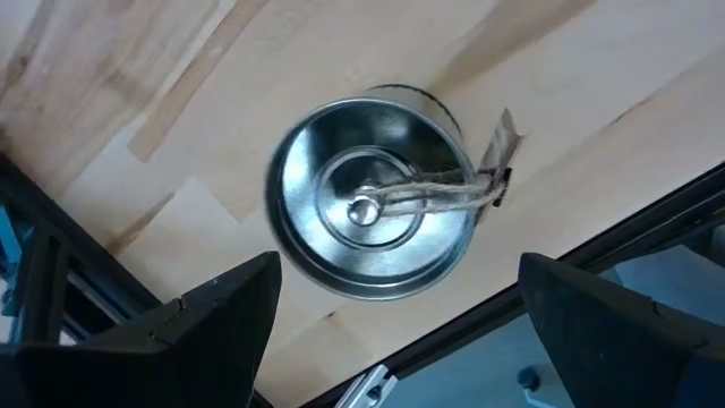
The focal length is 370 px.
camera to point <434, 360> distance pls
About 26.1cm.
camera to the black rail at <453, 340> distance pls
About 25.3cm.
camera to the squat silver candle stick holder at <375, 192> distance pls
About 12.7cm.
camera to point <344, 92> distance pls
About 20.6cm.
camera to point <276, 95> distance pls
About 21.3cm.
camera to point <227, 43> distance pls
About 20.7cm.
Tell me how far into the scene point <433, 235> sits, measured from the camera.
About 12.9cm.
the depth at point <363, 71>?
About 20.0cm.
